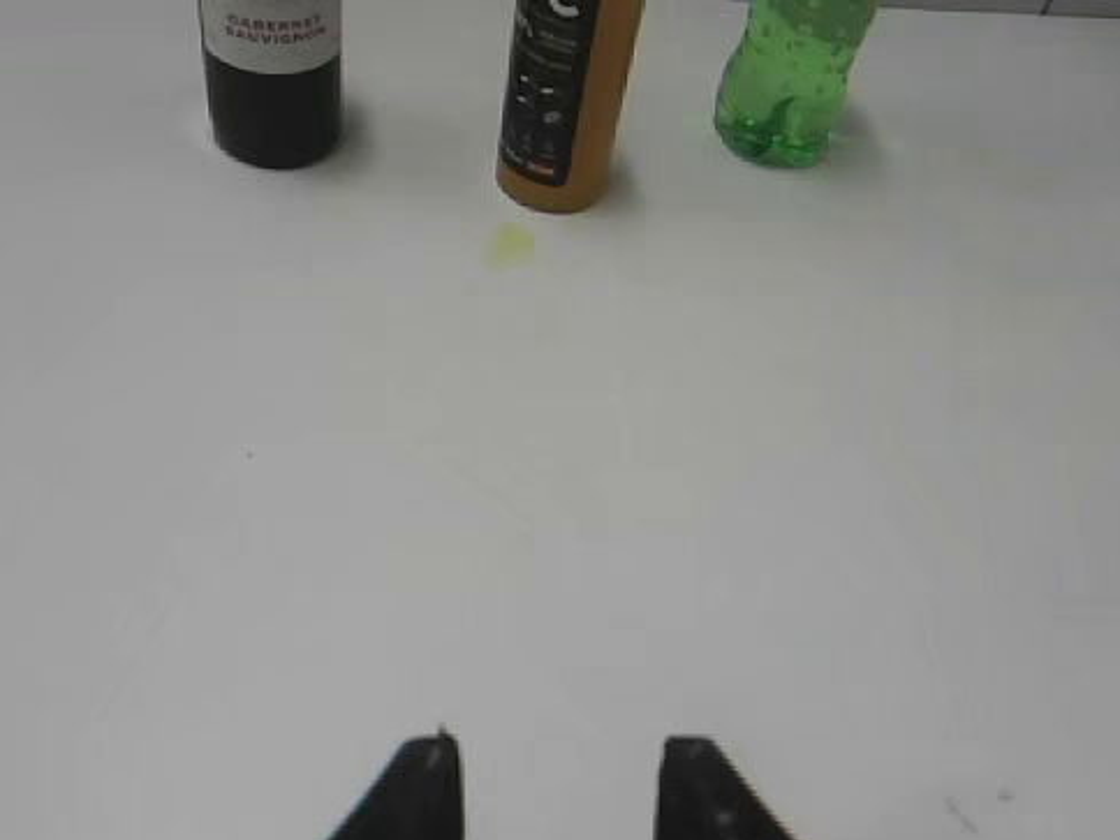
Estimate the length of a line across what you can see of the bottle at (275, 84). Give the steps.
True size ≈ 5.7 cm
Opposite edges: (207, 84), (339, 84)
Size in pixels = 339 - 207 = 132 px
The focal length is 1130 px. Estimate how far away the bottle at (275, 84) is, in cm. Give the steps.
Depth = focal length * true size / size in pixels = 1130 * 5.7 / 132 = 48.8 cm
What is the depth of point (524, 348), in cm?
47.3
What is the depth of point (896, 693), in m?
0.386
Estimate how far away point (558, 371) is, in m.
0.466
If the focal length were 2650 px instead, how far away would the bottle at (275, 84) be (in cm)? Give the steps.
Depth = focal length * true size / size in pixels = 2650 * 5.7 / 132 = 114.4 cm
